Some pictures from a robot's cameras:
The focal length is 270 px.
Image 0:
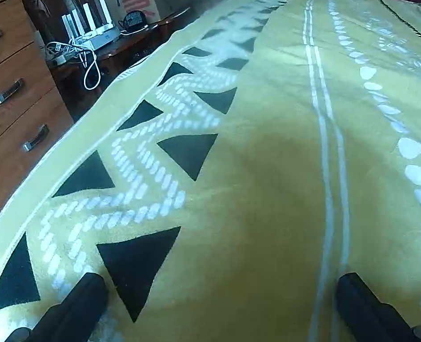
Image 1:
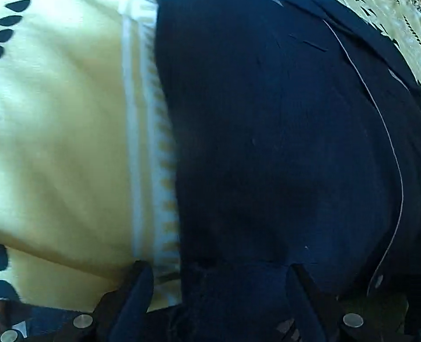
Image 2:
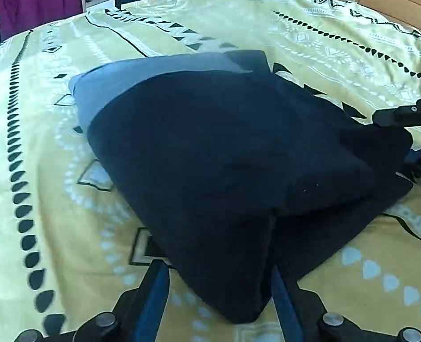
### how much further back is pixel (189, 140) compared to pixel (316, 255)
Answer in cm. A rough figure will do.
3

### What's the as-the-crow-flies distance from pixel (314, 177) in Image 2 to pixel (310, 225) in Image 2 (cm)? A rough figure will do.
3

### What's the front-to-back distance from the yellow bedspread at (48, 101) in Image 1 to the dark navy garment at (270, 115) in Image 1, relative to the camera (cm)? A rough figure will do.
7

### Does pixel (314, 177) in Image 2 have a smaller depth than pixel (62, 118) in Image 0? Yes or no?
Yes.

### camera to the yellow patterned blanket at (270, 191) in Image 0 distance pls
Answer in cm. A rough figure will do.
14

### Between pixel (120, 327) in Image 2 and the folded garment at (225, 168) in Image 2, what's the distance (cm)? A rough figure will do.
12

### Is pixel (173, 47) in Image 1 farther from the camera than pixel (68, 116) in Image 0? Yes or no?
No.

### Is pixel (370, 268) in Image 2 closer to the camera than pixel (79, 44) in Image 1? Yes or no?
No.

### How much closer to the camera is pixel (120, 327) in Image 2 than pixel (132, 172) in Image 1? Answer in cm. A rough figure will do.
4

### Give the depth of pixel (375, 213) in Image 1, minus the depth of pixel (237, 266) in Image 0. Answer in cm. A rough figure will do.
6

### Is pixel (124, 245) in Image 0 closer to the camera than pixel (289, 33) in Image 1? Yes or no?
Yes.

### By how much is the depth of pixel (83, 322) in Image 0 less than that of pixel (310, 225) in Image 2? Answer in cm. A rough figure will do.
9

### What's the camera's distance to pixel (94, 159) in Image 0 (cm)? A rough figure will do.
18

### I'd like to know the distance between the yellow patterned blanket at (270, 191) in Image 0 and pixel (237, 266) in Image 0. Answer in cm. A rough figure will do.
5

